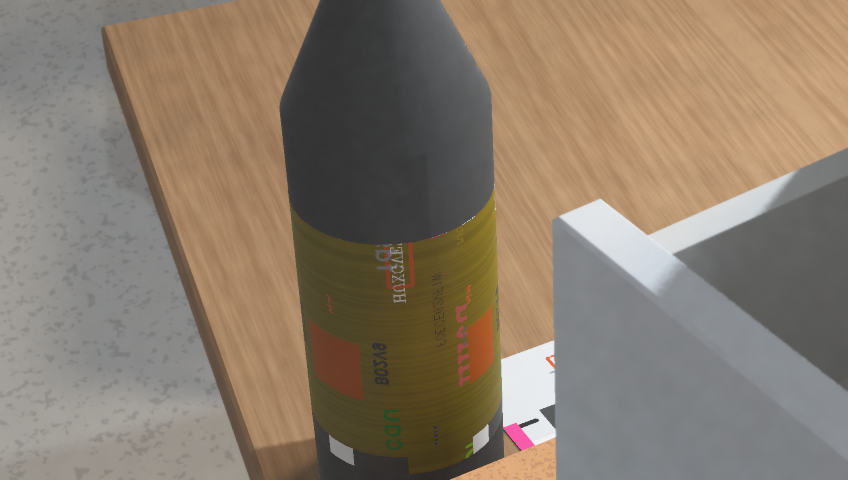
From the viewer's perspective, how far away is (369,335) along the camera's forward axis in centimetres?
75.1

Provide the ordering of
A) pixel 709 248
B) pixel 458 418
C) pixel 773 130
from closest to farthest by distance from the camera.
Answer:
pixel 709 248 < pixel 458 418 < pixel 773 130

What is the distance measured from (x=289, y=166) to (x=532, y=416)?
19.6 centimetres

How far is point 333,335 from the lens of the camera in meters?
0.76

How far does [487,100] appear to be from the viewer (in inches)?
28.60

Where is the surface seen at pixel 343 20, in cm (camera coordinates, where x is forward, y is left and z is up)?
(69.6, 2.7, 7.4)

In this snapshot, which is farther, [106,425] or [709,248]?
[106,425]

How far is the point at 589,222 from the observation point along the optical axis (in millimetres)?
407

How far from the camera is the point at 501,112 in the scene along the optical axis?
3.497 ft

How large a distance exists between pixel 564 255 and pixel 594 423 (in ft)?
0.13

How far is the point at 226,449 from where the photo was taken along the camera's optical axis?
2.06 meters

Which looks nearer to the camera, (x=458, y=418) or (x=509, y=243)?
(x=458, y=418)

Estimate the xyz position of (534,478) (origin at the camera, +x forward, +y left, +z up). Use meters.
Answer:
(0.757, -0.041, -0.088)

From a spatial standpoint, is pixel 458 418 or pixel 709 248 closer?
pixel 709 248

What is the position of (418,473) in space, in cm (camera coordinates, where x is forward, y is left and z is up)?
(79.0, 0.2, -9.0)

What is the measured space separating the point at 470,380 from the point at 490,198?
7.5 centimetres

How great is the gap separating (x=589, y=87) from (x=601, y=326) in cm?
68.2

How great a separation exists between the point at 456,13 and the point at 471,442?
1.352ft

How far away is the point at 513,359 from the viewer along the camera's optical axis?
0.90 metres

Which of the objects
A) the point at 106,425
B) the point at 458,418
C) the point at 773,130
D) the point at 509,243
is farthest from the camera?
the point at 106,425

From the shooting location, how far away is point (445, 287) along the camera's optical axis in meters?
0.74

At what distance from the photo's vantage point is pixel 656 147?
1.03 metres

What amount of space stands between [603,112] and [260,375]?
26.0 centimetres
